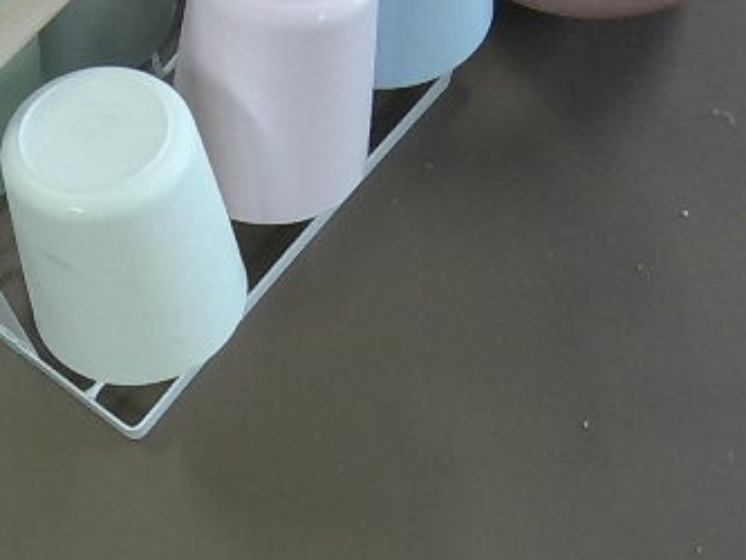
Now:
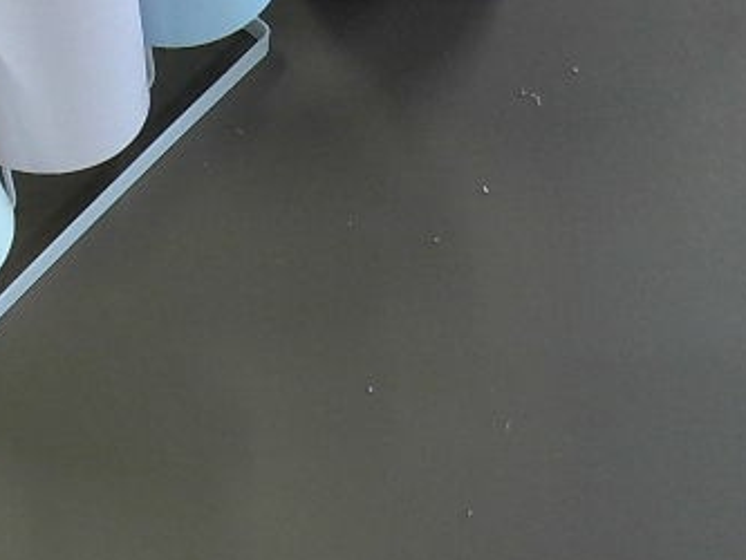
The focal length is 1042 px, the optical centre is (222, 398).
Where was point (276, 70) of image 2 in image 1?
[458, 96]
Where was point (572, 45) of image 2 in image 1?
out of view
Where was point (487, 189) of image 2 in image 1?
[686, 212]
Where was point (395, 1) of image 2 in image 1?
[574, 23]
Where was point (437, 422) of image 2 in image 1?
[657, 456]
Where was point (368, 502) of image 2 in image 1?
[593, 542]
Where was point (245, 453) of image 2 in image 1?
[461, 495]
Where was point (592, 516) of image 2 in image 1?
out of view
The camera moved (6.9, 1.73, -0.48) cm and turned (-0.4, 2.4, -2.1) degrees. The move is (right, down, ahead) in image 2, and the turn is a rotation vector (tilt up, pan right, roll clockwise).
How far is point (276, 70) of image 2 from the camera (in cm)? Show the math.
Match in image 1: (458, 96)
Lens distortion: small
Without the rotation = (458, 96) rotated by (0.4, -2.4, 2.1) degrees = (424, 99)
Parallax in x = 424 - 276 = 148 px
Pixels from centre = 424 - 222 = 202 px
Depth = (focal length · move right - pixels from centre · move ahead) / parallax = (1042 · 6.9 - 202 · (-0.48)) / 148 = (7189.8 - (-96.96)) / 148 = 7286.76 / 148 = 49.2 cm
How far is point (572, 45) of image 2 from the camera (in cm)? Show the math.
Match in image 1: out of view, so can't triangulate
Depth by eye ≈ 49.9 cm
